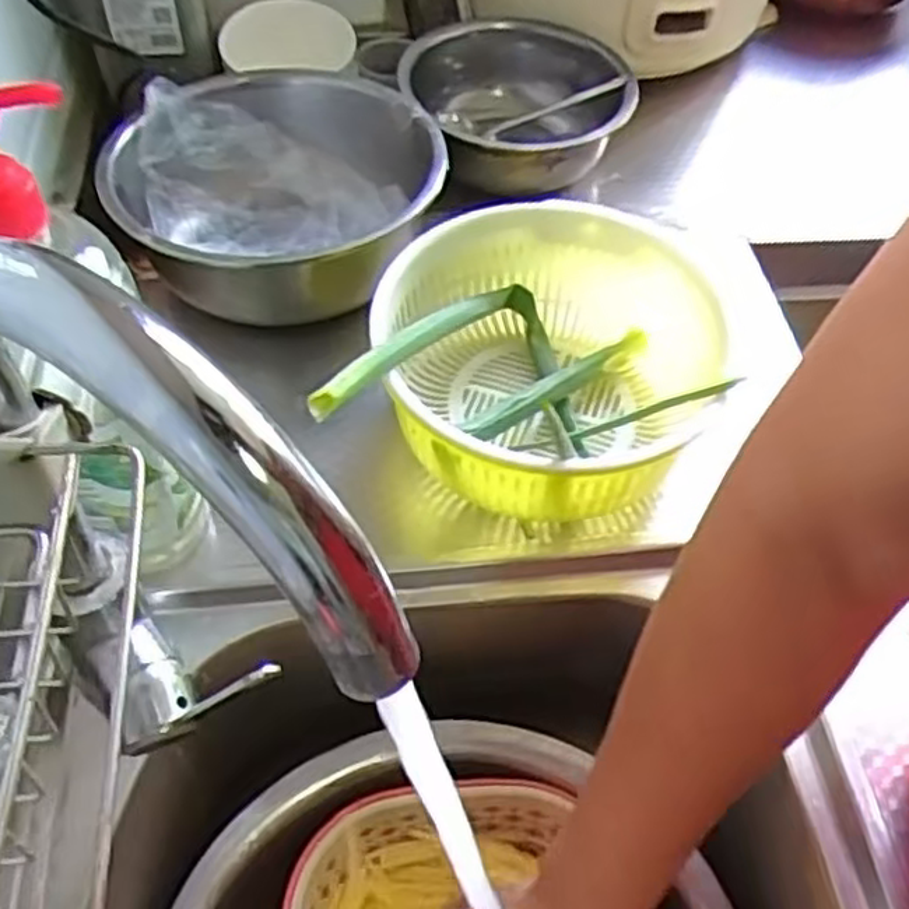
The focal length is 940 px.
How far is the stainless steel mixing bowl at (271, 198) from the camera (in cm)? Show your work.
Edges: (94, 185), (443, 185)
Physical span ≈ 23.8 cm
Span in the image = 443 - 94 = 349 px
Depth = focal length · physical span / span in the image = 940 · 23.8 / 349 = 64.1 cm
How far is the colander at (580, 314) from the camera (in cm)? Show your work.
Edges: (369, 342), (733, 344)
Physical span ≈ 21.9 cm
Span in the image = √((733 - 369)² + (344 - 342)²) = 364 px
Depth = focal length · physical span / span in the image = 940 · 21.9 / 364 = 56.6 cm
